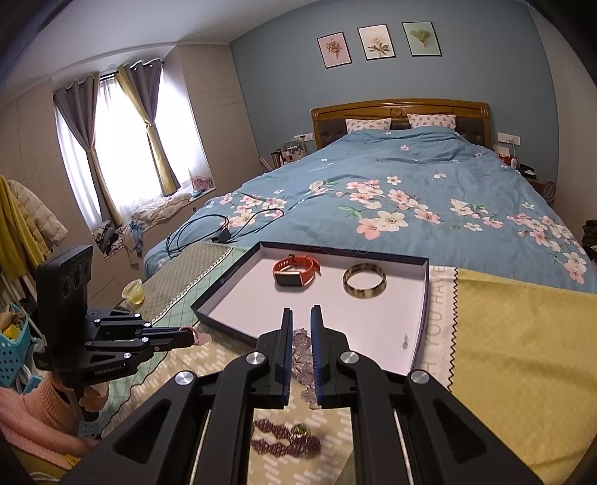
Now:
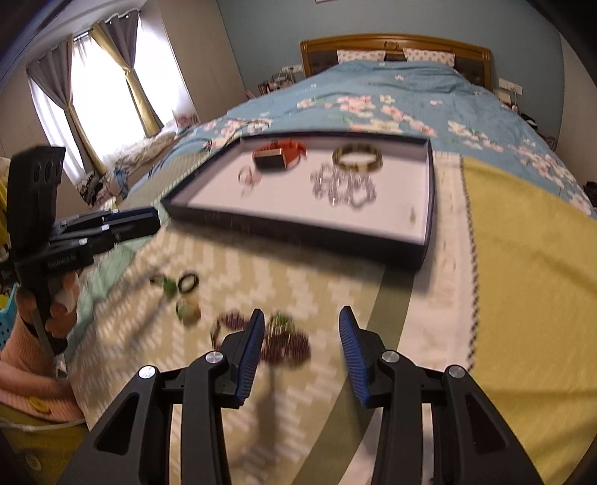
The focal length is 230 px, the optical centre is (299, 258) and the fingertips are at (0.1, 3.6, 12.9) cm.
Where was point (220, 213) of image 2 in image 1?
[250, 337]
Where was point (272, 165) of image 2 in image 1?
[290, 283]
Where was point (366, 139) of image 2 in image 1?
[373, 259]
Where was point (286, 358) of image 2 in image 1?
[304, 453]
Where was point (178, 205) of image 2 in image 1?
[207, 315]
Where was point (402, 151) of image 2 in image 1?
[403, 269]
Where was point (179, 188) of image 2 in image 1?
[207, 296]
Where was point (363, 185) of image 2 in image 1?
[368, 311]
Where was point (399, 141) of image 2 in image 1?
[402, 260]
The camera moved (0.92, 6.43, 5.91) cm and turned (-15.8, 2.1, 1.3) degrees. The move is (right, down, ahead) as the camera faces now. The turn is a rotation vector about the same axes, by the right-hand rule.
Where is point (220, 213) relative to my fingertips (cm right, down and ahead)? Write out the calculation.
Same point in image 1: (250, 337)
Lens distortion: too large to triangulate
Depth ≈ 20.4 cm
Right of the camera ≈ -7.4 cm
Down from the camera ≈ -4.2 cm
From the fingertips = (right, down, depth) - fingertips = (-7.4, -4.2, 20.4) - (0.1, 3.6, 12.9) = (-7.5, -7.8, 7.5) cm
Would the fingertips close on that exact spot? no
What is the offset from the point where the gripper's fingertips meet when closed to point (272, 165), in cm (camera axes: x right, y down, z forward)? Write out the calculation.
Same point in image 1: (290, 283)
Lens distortion: too large to triangulate
Depth ≈ 28.2 cm
Right of the camera ≈ -3.6 cm
Down from the camera ≈ -12.2 cm
From the fingertips = (right, down, depth) - fingertips = (-3.6, -12.2, 28.2) - (0.1, 3.6, 12.9) = (-3.7, -15.8, 15.3) cm
Would the fingertips close on that exact spot? no
